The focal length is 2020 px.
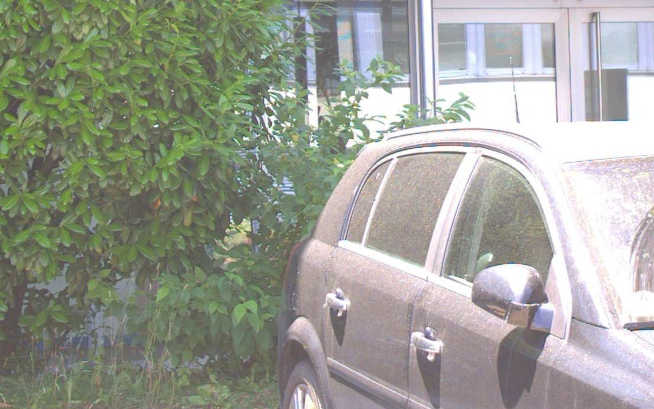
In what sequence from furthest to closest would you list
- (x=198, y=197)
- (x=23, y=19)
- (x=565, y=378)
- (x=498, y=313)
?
(x=198, y=197)
(x=23, y=19)
(x=498, y=313)
(x=565, y=378)

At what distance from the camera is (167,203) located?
10.1m

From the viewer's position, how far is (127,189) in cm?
996

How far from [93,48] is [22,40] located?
15.0 inches

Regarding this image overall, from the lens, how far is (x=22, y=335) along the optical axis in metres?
11.1

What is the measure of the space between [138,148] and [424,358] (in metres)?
4.27

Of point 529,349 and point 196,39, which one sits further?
point 196,39

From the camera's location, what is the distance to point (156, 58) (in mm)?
9879

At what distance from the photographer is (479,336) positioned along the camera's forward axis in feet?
18.5

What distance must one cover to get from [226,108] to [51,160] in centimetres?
95

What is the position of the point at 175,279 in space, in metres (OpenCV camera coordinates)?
(-0.79, 0.39, 10.58)

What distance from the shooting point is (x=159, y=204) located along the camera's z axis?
34.6 ft

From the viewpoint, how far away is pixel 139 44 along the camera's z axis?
32.2 feet

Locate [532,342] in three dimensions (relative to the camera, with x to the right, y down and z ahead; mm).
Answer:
(528, 352, 5183)

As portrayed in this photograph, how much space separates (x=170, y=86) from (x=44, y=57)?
0.64 metres

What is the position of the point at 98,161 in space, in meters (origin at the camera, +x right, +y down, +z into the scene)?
(-1.12, -0.21, 9.87)

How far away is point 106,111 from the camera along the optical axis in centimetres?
985

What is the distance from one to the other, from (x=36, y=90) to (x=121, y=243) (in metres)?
1.05

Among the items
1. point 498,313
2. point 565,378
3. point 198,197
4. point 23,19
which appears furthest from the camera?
point 198,197

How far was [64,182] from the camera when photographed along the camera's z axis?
32.7 feet

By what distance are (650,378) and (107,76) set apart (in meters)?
5.47

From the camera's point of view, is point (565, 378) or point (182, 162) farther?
point (182, 162)
